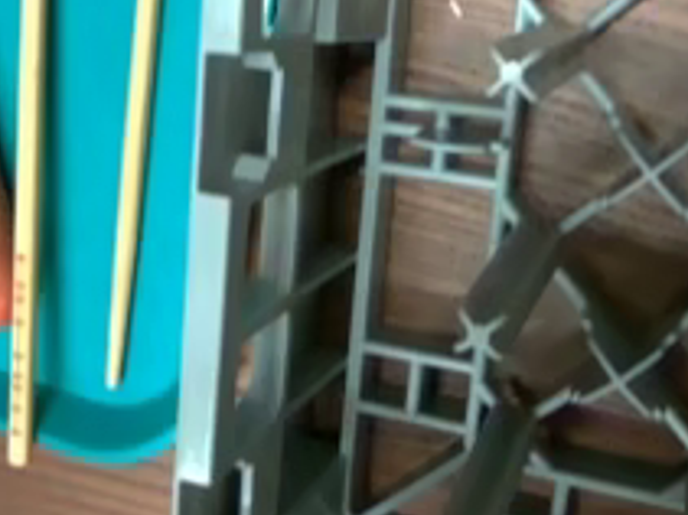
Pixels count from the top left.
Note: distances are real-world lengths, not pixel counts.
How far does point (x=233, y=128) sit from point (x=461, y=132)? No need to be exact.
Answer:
9 centimeters
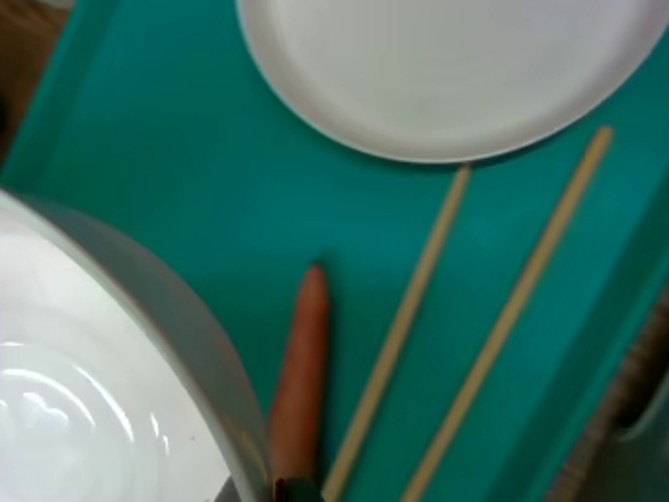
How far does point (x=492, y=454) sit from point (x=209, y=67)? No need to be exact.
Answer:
22 centimeters
